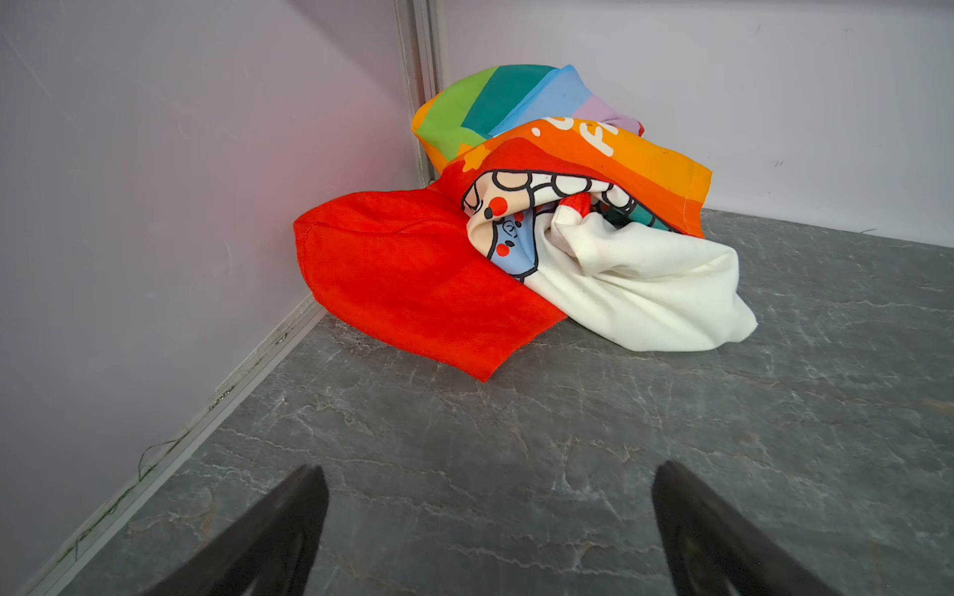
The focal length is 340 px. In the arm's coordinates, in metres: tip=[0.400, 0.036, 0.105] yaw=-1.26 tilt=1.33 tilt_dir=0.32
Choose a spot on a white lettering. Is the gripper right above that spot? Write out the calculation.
White lettering: pixel (594, 137)
Where the gripper would land: (484, 576)
Error right in the picture ≈ 0.094 m
Error up in the picture ≈ 0.246 m
Picture right, in the arm's axes = (cos(yaw), sin(yaw)) = (cos(-1.26), sin(-1.26)) = (0.306, -0.952)
Picture up, in the arm's axes = (-sin(yaw), cos(yaw)) = (0.952, 0.306)
Move = error right * picture right + error up * picture up = 0.094 * (0.306, -0.952) + 0.246 * (0.952, 0.306) = (0.263, -0.014) m
Target = tip + move = (0.400, 0.036) + (0.263, -0.014) = (0.663, 0.022) m
Distance to move = sqrt(0.263^2 + (-0.014)^2) = 0.263 m
Lined up (within 0.02 m)? 0.263 >= 0.02, so no
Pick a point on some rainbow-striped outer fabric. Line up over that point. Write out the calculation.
Rainbow-striped outer fabric: pixel (516, 98)
Where the gripper would land: (484, 576)
Error right in the picture ≈ 0.033 m
Error up in the picture ≈ 0.290 m
Picture right, in the arm's axes = (cos(yaw), sin(yaw)) = (cos(-1.26), sin(-1.26)) = (0.306, -0.952)
Picture up, in the arm's axes = (-sin(yaw), cos(yaw)) = (0.952, 0.306)
Move = error right * picture right + error up * picture up = 0.033 * (0.306, -0.952) + 0.290 * (0.952, 0.306) = (0.286, 0.057) m
Target = tip + move = (0.400, 0.036) + (0.286, 0.057) = (0.686, 0.093) m
Distance to move = sqrt(0.286^2 + 0.057^2) = 0.292 m
Lined up before the move (within 0.02 m)? 0.292 >= 0.02, so no
